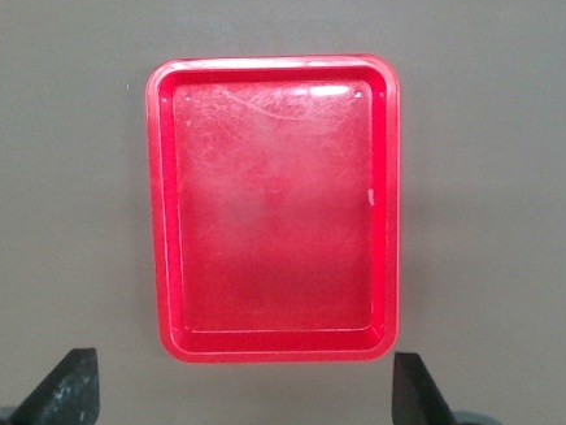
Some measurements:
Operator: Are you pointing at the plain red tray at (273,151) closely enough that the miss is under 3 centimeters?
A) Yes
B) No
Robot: B)
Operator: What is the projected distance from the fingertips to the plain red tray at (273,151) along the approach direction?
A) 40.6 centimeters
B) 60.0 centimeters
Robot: A)
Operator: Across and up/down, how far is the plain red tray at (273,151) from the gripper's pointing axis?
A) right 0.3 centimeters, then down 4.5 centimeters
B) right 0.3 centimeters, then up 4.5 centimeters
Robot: B)
